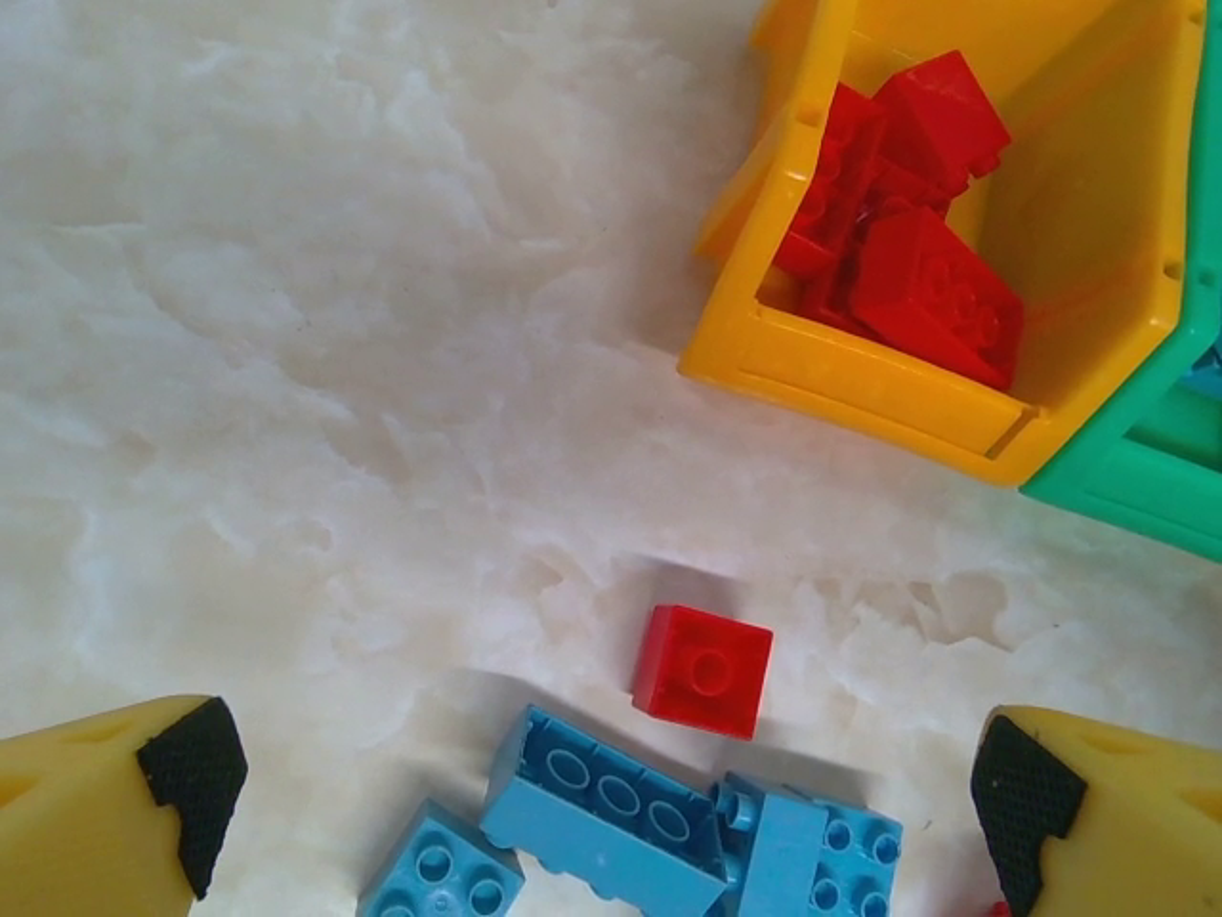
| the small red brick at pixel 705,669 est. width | 1.5in |
